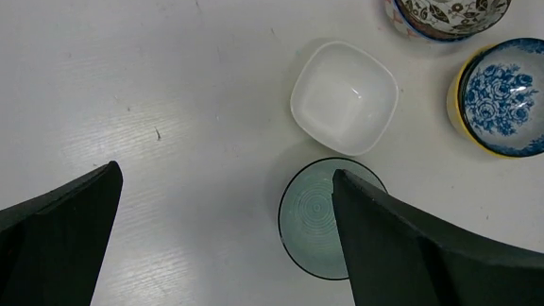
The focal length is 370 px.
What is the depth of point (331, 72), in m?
0.411
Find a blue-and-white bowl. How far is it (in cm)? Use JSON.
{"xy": [501, 91], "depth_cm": 41.0}
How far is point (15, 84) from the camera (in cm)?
36.5
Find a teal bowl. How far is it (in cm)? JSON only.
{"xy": [305, 216], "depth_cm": 35.4}
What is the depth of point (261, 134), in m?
0.396
